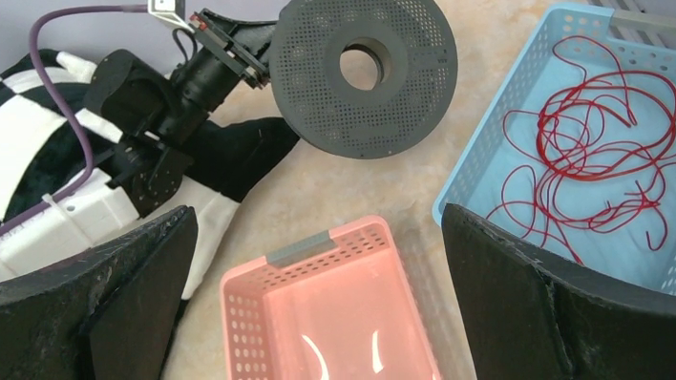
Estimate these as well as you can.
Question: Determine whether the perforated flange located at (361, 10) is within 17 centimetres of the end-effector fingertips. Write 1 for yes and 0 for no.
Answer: 0

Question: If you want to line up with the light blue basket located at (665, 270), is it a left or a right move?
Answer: For the light blue basket located at (665, 270), it's right.

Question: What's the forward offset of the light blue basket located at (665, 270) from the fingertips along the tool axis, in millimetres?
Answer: 83 millimetres or so.

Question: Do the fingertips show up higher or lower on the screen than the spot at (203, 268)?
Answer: The fingertips are higher in the 2D image.

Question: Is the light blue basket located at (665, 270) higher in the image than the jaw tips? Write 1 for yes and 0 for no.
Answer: 0.

